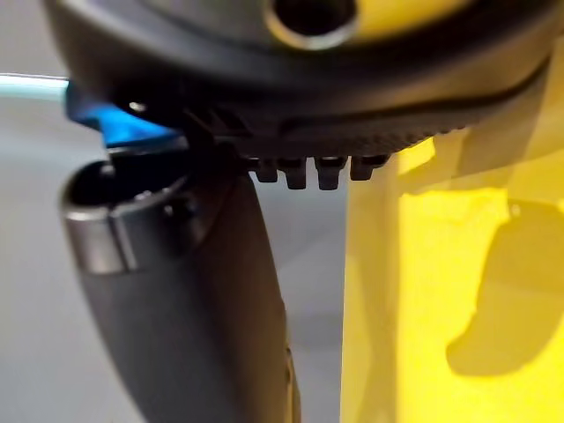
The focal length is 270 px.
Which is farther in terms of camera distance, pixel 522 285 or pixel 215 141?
pixel 522 285

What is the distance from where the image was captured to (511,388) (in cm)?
12.1

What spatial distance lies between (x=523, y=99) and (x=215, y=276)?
0.570 ft

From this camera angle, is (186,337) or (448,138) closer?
(186,337)

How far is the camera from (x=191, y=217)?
0.048m

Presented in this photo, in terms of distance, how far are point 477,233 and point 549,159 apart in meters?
0.062

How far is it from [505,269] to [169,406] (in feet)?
0.576

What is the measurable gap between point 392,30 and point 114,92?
6.3 cm

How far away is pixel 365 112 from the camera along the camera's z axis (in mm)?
63

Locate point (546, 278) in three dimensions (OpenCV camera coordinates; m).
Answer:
(0.112, 0.026, 0.113)

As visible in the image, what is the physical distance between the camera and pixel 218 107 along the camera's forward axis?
0.063 metres

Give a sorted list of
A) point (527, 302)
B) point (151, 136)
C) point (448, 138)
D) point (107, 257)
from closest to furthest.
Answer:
1. point (107, 257)
2. point (151, 136)
3. point (527, 302)
4. point (448, 138)

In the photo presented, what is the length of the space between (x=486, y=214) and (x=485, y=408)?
0.113m

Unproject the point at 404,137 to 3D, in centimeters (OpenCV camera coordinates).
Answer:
(3.4, -2.3, 7.8)

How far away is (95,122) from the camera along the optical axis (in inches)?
2.66

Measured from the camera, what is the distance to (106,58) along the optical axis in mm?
60

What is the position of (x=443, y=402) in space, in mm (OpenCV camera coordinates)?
(101, 120, 171)

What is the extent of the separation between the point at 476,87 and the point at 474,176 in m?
0.138

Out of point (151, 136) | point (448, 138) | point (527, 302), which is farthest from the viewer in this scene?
point (448, 138)

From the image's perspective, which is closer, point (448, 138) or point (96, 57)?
point (96, 57)

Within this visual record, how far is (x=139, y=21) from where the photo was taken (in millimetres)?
54

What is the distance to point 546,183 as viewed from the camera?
0.375ft

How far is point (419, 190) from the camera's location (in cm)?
20.6
